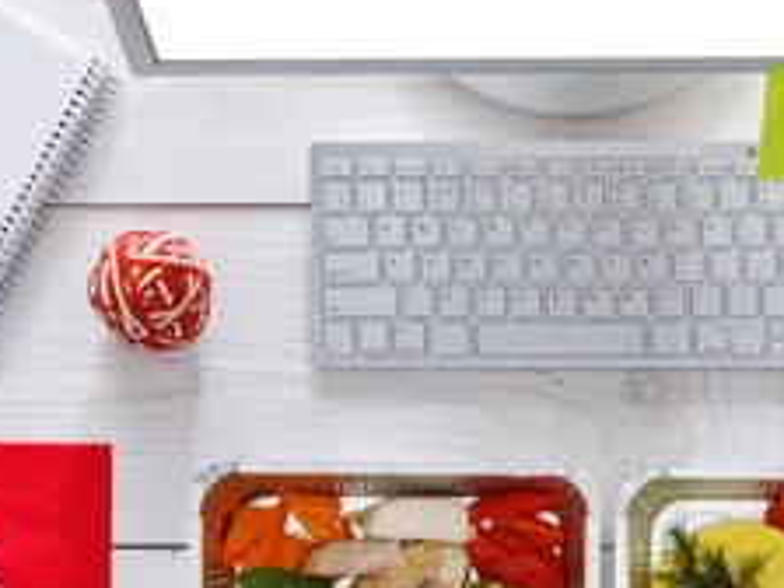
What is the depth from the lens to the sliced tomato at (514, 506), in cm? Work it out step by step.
Edge pixels: (470, 507), (558, 502)
True size parallel to the image plane ≈ 5.3 cm
Size in pixels = sqrt((558 - 470)^2 + (507 - 502)^2) = 88 px
Focal length ≈ 1680 px
Distance from the camera = focal length * true size / size in pixels = 1680 * 5.3 / 88 = 101.2 cm
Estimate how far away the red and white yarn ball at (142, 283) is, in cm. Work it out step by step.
Edge pixels: (86, 290), (214, 290)
True size parallel to the image plane ≈ 7.2 cm
Size in pixels = 214 - 86 = 128 px
Distance from the camera = focal length * true size / size in pixels = 1680 * 7.2 / 128 = 94.5 cm
